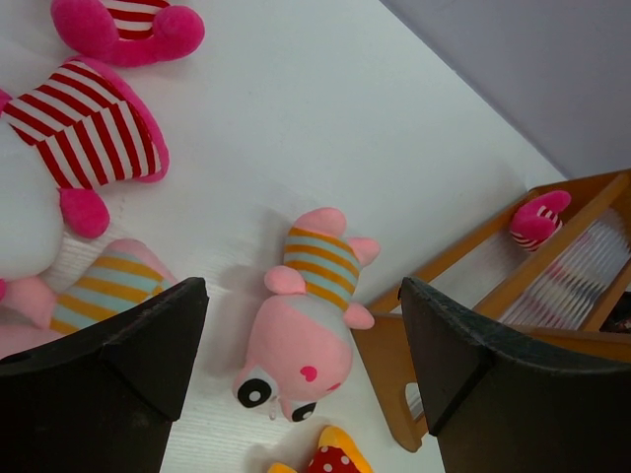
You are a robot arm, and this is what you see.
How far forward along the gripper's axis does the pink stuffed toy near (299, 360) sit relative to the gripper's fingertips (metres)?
~0.045 m
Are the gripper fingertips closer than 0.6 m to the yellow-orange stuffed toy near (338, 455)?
yes
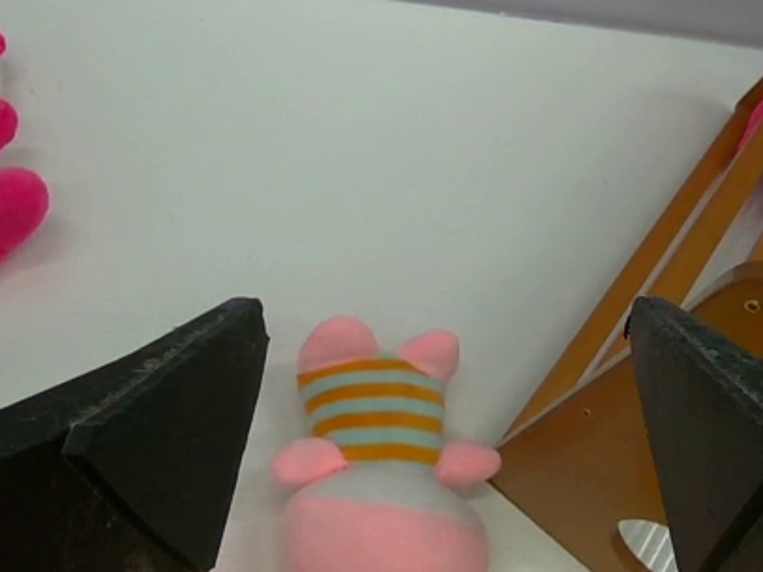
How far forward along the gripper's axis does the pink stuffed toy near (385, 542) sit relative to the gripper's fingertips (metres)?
~0.028 m
